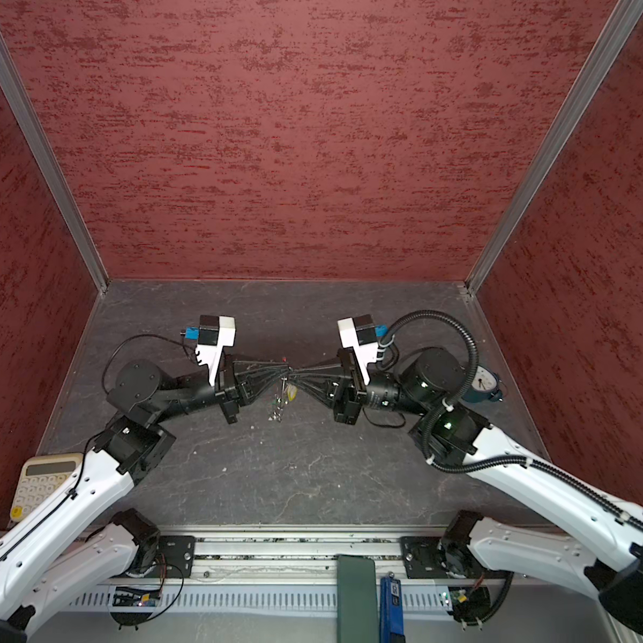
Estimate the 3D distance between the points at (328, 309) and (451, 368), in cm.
68.8
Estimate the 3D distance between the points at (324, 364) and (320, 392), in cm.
4.5
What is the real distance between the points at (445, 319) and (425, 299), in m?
0.83
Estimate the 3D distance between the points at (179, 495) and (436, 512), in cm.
54.5
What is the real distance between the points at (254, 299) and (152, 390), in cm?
74.9
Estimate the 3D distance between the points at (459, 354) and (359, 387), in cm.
67.1
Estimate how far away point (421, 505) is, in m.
0.82
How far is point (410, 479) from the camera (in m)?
0.86
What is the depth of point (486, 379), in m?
0.98
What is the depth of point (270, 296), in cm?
120.9
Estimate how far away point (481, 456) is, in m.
0.50
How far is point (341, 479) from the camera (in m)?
0.86
